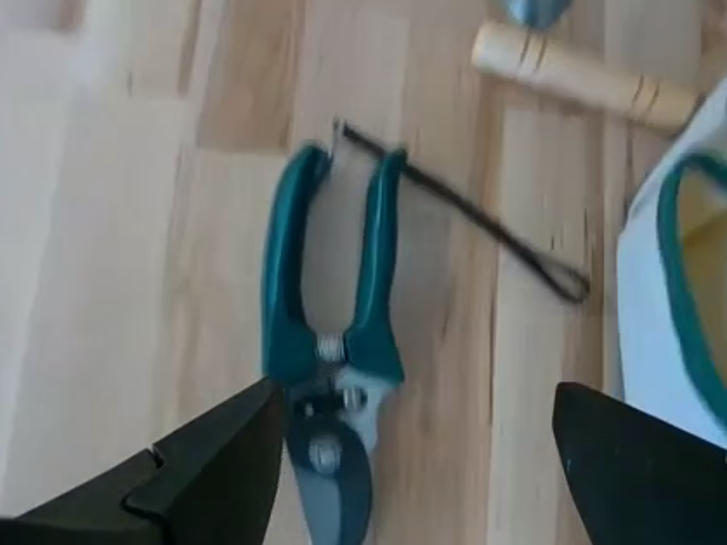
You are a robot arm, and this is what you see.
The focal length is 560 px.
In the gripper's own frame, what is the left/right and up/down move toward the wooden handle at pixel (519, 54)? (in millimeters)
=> 50 millimeters to the right and 78 millimeters up.
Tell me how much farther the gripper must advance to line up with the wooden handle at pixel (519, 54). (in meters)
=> Around 0.157 meters.
